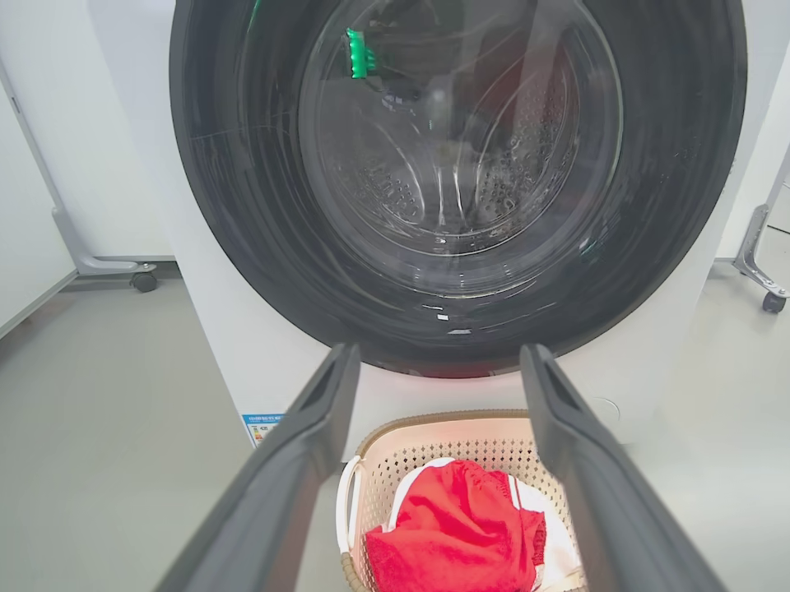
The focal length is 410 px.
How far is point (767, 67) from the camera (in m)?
0.343
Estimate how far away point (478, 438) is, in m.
0.536
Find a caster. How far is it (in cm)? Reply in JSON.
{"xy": [771, 302], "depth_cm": 101.2}
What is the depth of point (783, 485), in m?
0.597
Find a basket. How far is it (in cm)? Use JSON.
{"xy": [482, 437], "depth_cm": 53.5}
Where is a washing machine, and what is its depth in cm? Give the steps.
Position in the image: (438, 163)
Edge pixels: (165, 227), (722, 227)
Size in pixels = 722 − 165 = 557 px
Actual size ≈ 57.2 cm
Distance = focal length × actual size / size in pixels = 410 × 57.2 / 557 = 42.1 cm
